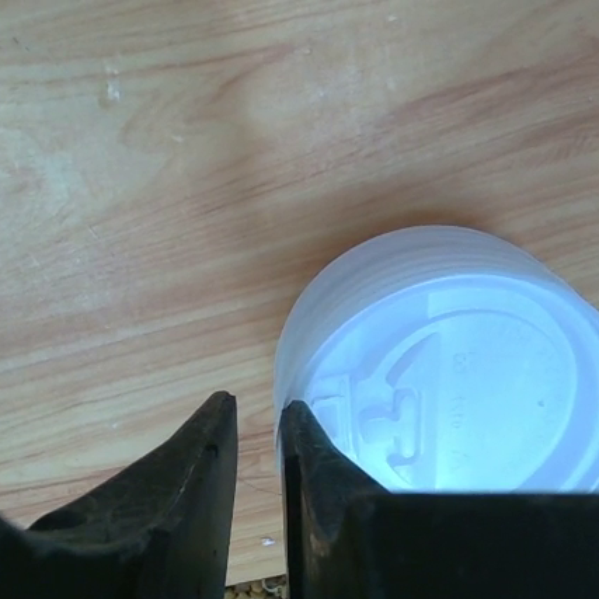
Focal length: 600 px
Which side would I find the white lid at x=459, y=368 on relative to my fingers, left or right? right
